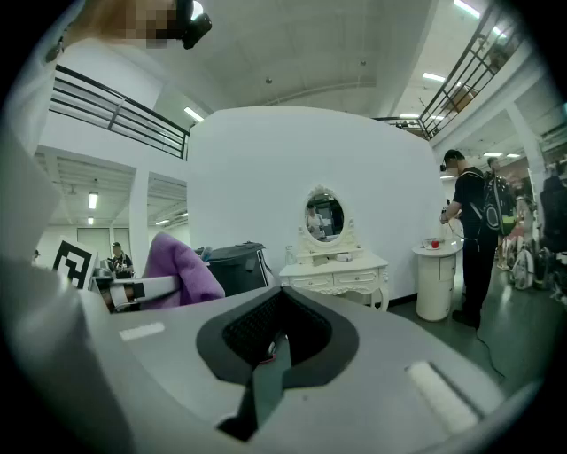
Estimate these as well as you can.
| the point at (263, 152) depth value (meters) | 1.7 |
| the point at (239, 171) depth value (meters) | 1.8 |
| the point at (159, 219) depth value (meters) | 3.9 |
| the point at (217, 206) depth value (meters) | 1.9 |
| the point at (169, 186) depth value (meters) | 2.1 |
| the point at (349, 133) depth value (meters) | 1.5 |
| the point at (377, 263) camera distance (meters) | 1.0 |
